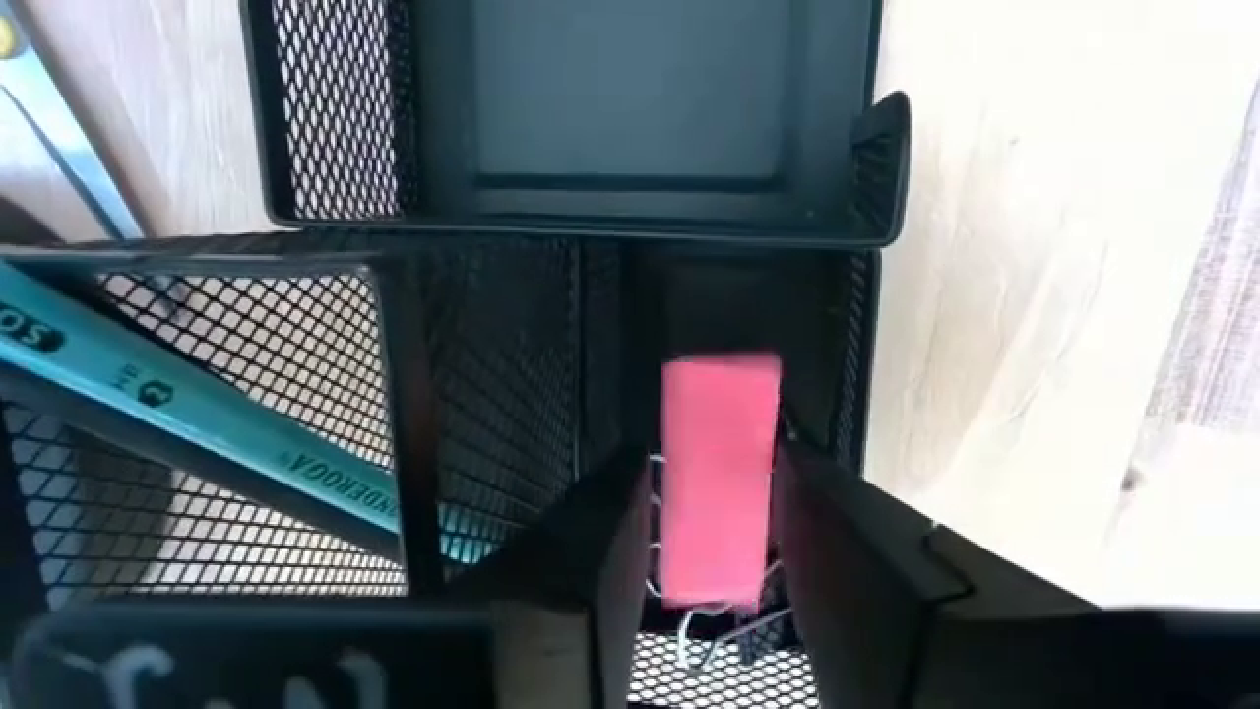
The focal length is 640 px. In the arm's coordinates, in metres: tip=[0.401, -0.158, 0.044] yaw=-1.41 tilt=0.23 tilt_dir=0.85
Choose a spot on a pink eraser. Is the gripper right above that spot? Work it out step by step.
Pink eraser: at (719, 463)
Going straight down, the gripper lands at: (694, 471)
Error right in the image ≈ 0.004 m
Error up in the image ≈ 0.004 m
Image right, in the arm's axes = (cos(yaw), sin(yaw)) = (cos(-1.41), sin(-1.41)) = (0.160, -0.987)
Image up, in the arm's axes = (-sin(yaw), cos(yaw)) = (0.987, 0.160)
Move = error right * image right + error up * image up = 0.004 * (0.160, -0.987) + 0.004 * (0.987, 0.160) = (0.005, -0.003) m
New position = tip + move = (0.401, -0.158) + (0.005, -0.003) = (0.406, -0.161) m
Length of the move = sqrt(0.005^2 + (-0.003)^2) = 0.006 m
Lined up (within 0.02 m)? 0.006 < 0.02, so yes
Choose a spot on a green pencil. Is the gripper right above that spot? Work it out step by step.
Green pencil: at (197, 426)
Going straight down, the gripper lands at: (694, 471)
Error right in the image ≈ -0.055 m
Error up in the image ≈ 0.018 m
Image right, in the arm's axes = (cos(yaw), sin(yaw)) = (cos(-1.41), sin(-1.41)) = (0.160, -0.987)
Image up, in the arm's axes = (-sin(yaw), cos(yaw)) = (0.987, 0.160)
Move = error right * image right + error up * image up = -0.055 * (0.160, -0.987) + 0.018 * (0.987, 0.160) = (0.009, 0.057) m
New position = tip + move = (0.401, -0.158) + (0.009, 0.057) = (0.410, -0.101) m
Length of the move = sqrt(0.009^2 + 0.057^2) = 0.058 m
Lined up (within 0.02 m)? 0.058 >= 0.02, so no
